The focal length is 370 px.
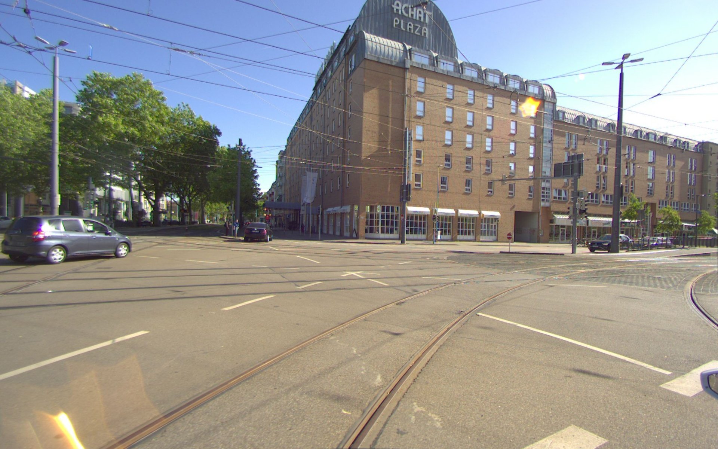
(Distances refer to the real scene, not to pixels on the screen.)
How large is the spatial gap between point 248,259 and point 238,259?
1.37ft

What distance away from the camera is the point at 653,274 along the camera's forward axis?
45.7 feet

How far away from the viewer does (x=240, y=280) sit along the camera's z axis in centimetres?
959

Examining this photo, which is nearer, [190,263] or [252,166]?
[190,263]

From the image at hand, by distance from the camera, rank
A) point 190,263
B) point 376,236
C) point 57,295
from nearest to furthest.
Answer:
point 57,295
point 190,263
point 376,236

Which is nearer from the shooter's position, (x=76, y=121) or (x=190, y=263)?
(x=190, y=263)

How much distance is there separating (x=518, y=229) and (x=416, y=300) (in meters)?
53.5

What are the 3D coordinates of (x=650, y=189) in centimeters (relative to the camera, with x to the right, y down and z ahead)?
(5215, -656, 6648)

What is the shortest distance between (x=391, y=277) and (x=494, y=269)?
5.30 m

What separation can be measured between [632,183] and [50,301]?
257ft

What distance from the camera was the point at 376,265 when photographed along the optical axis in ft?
47.6

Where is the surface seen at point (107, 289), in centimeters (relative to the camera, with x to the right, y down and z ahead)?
(-553, 130, 799)

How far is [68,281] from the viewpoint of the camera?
8.65 metres

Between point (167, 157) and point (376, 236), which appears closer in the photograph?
point (376, 236)

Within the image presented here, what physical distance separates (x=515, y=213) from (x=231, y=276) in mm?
54039

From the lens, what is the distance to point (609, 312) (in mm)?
6934

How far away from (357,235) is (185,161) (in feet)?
114

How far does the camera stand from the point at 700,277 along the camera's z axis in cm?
1402

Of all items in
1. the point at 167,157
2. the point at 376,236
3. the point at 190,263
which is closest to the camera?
the point at 190,263

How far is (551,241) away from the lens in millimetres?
56303

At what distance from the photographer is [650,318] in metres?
6.70

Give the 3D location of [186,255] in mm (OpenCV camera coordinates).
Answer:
(-7590, 1172, 15919)

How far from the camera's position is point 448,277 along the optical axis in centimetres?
1162
